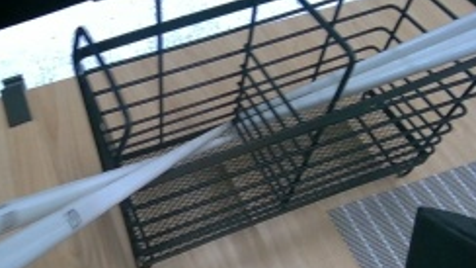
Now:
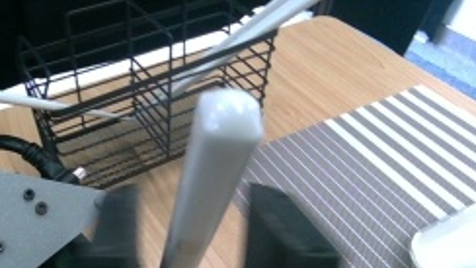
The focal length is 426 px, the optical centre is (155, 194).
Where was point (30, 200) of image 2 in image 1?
moved
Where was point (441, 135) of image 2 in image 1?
out of view
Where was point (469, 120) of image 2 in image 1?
out of view
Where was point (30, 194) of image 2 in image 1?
moved
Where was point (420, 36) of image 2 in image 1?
out of view
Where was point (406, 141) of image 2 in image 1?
out of view
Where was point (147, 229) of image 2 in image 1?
out of view
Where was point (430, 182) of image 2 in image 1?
out of view
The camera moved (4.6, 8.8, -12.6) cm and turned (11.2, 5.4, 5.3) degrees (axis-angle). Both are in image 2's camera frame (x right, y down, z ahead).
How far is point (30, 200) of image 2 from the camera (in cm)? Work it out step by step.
In image 1: it moved, so can't triangulate
Estimated depth ≈ 17.2 cm
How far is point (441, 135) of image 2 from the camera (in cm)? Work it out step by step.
In image 1: out of view, so can't triangulate
Estimated depth ≈ 44.2 cm
